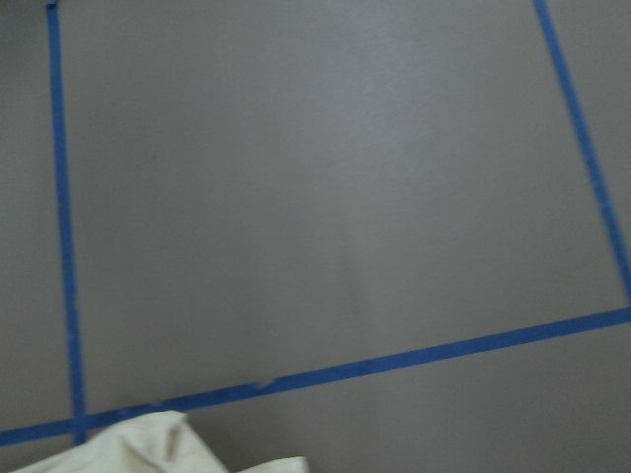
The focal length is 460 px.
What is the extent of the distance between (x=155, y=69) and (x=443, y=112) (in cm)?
23.6

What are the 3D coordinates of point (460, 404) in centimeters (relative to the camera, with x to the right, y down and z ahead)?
(9.8, 11.5, 31.0)

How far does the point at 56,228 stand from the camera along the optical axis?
350 millimetres

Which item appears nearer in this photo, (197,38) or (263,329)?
(263,329)

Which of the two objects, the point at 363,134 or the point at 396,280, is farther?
the point at 363,134

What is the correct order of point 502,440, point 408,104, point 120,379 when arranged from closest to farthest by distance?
point 502,440, point 120,379, point 408,104

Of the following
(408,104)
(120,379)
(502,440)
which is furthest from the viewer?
(408,104)

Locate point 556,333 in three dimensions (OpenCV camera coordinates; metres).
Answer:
(0.167, 0.069, 0.316)

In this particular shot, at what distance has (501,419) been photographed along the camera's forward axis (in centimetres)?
30.7

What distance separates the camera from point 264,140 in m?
0.36

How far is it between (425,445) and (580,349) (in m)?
0.13

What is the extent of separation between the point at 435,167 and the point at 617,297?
0.515 ft

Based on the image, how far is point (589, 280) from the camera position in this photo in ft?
1.06

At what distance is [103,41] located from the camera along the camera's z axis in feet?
1.26

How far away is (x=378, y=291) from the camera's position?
32.9cm

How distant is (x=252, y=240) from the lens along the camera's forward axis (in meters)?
0.34

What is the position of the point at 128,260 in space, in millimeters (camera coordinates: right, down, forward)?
(-141, 19, 342)

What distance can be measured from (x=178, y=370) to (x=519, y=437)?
0.24 m

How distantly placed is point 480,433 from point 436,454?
0.03m

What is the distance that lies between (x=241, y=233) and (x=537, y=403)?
239 mm

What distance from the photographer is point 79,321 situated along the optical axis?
1.096ft

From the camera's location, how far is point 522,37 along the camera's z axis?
36.6cm

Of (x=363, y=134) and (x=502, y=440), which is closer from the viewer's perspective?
(x=502, y=440)
